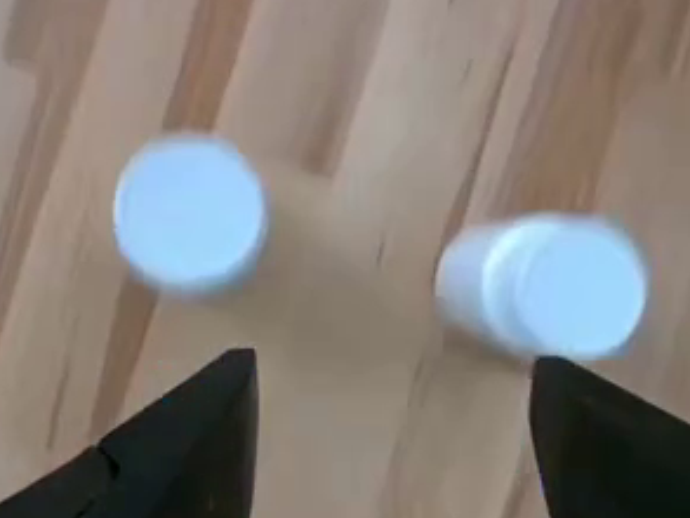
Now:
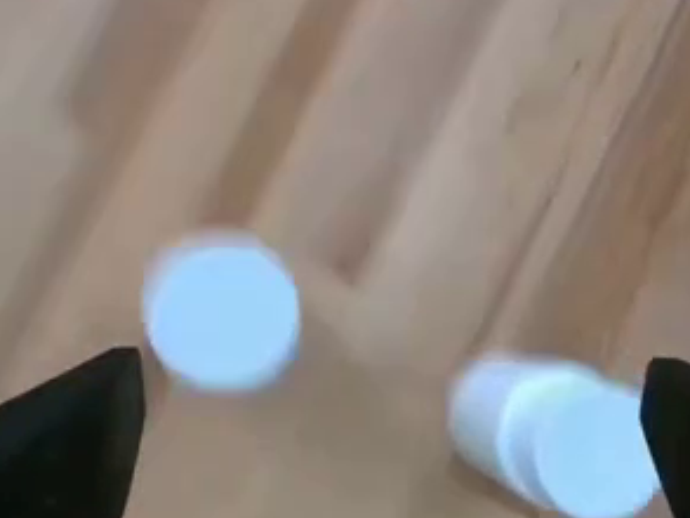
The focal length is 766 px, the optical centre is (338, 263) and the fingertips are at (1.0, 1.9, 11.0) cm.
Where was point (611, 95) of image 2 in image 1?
out of view
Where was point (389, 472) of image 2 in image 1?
[387, 357]
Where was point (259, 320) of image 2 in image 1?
[228, 220]
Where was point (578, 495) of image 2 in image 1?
[566, 335]
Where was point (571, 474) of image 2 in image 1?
[559, 316]
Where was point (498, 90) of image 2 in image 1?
out of view
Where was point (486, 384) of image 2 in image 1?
[466, 255]
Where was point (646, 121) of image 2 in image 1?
out of view
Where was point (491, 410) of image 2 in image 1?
[472, 275]
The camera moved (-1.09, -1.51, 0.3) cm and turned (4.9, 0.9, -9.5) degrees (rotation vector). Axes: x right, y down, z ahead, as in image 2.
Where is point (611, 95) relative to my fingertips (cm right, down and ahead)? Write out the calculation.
Same point in image 1: out of view, so can't triangulate
Estimated depth: about 27.7 cm
Right of the camera = (x - centre x) * depth / focal length = (611 - 338) * 27.7 / 766 = 9.9 cm
Down from the camera = (y - centre y) * depth / focal length = (95 - 263) * 27.7 / 766 = -6.1 cm
From the fingertips = (right, down, depth) - fingertips = (9.9, -6.1, 27.7) - (1.0, 1.9, 11.0) = (8.9, -8.0, 16.7) cm
Would the fingertips close on that exact spot? no
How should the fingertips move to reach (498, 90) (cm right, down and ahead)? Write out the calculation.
Same point in image 1: out of view, so can't triangulate
Estimated depth: about 27.0 cm
Right of the camera = (x - centre x) * depth / focal length = (498 - 338) * 27.0 / 766 = 5.6 cm
Down from the camera = (y - centre y) * depth / focal length = (90 - 263) * 27.0 / 766 = -6.1 cm
From the fingertips = (right, down, depth) - fingertips = (5.6, -6.1, 27.0) - (1.0, 1.9, 11.0) = (4.6, -8.0, 16.0) cm
Would the fingertips close on that exact spot? no
